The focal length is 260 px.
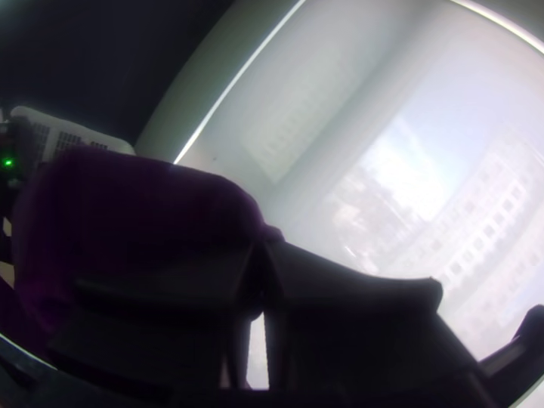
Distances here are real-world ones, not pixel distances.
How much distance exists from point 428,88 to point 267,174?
59.4 centimetres

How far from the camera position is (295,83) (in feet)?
2.816

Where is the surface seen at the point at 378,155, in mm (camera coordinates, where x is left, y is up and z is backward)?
(-301, 130, -676)

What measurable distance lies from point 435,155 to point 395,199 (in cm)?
16.4

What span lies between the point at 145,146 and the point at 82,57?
0.689 meters

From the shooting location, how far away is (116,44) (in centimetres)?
101.3

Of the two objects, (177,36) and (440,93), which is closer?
(440,93)

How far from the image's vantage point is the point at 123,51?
1063 millimetres

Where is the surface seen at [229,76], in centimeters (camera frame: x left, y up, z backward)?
(19.2, 57.3, -106.3)

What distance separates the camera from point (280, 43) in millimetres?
923

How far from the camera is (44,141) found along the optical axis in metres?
0.694

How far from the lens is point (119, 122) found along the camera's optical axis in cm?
137.1

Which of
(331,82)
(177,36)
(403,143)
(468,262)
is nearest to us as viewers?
(468,262)

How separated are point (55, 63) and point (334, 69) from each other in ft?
4.598

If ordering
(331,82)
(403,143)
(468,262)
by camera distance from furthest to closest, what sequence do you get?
(331,82) → (403,143) → (468,262)

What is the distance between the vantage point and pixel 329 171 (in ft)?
2.483

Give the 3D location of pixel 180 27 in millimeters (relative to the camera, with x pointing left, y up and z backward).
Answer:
(510, 979, -1144)

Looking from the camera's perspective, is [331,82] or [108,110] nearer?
[331,82]

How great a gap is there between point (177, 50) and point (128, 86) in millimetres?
368

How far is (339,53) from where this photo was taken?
0.766 metres

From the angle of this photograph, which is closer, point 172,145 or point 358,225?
point 358,225

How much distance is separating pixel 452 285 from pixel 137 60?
170.6 cm

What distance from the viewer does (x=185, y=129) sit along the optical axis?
3.907 ft
